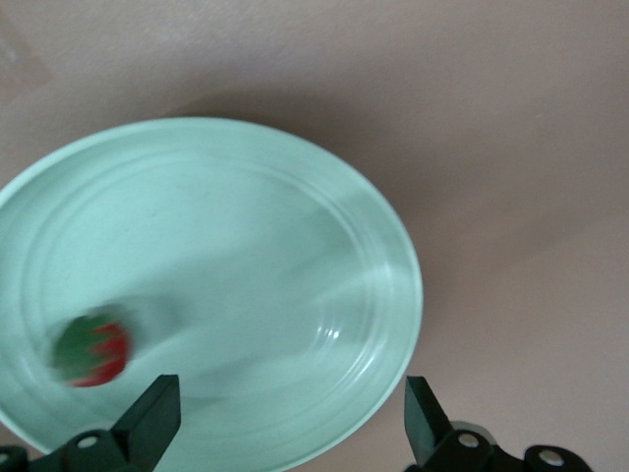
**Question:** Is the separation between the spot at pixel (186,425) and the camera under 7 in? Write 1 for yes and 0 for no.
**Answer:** 0

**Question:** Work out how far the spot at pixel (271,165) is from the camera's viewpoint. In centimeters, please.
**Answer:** 16.0 cm.

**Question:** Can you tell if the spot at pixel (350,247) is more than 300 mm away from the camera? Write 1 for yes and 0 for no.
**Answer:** 0

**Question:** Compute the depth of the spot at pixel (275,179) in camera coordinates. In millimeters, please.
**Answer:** 167 mm.

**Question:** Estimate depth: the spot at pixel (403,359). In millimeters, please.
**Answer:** 196 mm.

